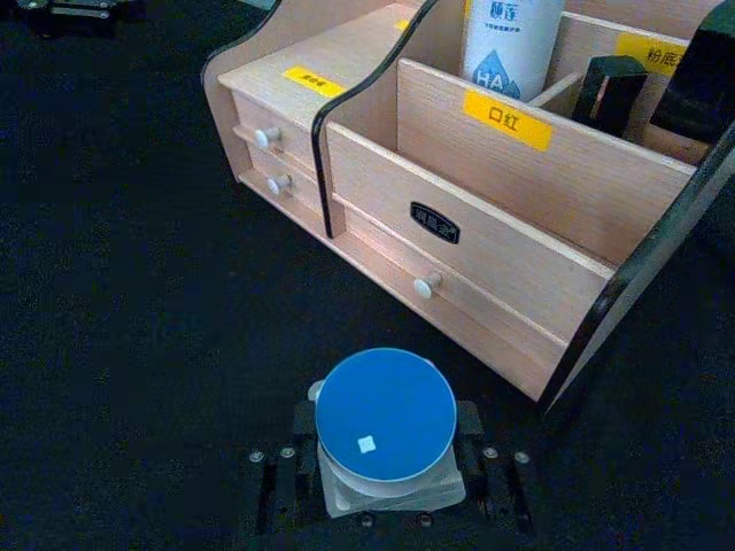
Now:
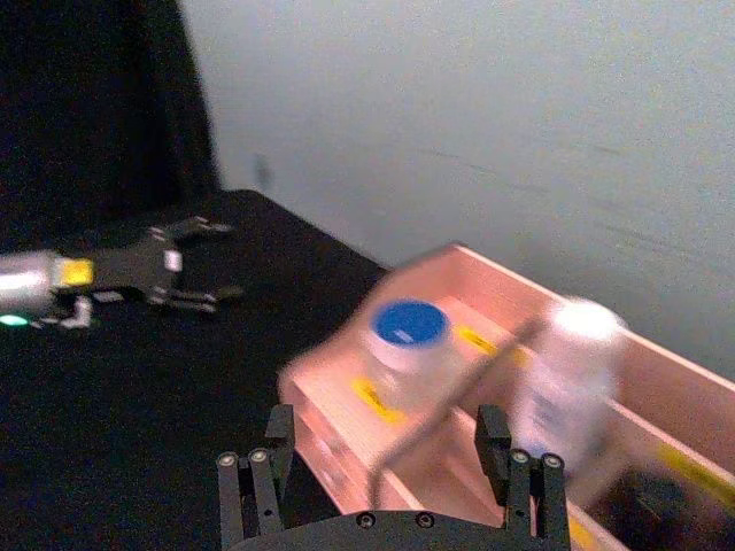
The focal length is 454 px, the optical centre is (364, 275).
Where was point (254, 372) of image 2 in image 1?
[183, 127]
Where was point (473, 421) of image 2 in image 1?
[419, 62]
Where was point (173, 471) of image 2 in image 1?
[108, 214]
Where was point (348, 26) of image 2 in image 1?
out of view
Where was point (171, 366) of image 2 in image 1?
[87, 134]
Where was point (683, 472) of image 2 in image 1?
[638, 59]
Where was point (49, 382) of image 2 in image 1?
out of view
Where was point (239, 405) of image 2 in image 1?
[171, 155]
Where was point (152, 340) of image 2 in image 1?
[59, 115]
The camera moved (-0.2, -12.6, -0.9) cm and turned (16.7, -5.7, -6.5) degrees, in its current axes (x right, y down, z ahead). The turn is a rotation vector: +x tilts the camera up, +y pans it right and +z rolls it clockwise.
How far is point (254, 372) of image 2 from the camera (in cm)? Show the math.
Match in image 1: (183, 127)
Lens distortion: small
With the camera's turn undone = (183, 127) rotated by (-16.7, 5.7, 6.5) degrees = (251, 251)
Shift in y = 251 - 372 = -121 px
Pixels from centre = 251 - 275 = -24 px
Depth = (focal length * move down - pixels from centre * move ahead) / shift = (454 * (-12.6) - (-24) * (-0.9)) / (-121) = (-5720.4 - 21.6) / (-121) = -5742 / (-121) = 47.5 cm
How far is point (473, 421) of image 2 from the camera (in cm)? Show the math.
Match in image 1: (419, 62)
Lens distortion: small
With the camera's turn undone = (419, 62) rotated by (-16.7, 5.7, 6.5) degrees = (474, 214)
Shift in y = 214 - 421 = -207 px
Pixels from centre = 214 - 275 = -61 px
Depth = (focal length * move down - pixels from centre * move ahead) / shift = (454 * (-12.6) - (-61) * (-0.9)) / (-207) = (-5720.4 - 54.9) / (-207) = -5775.3 / (-207) = 27.9 cm
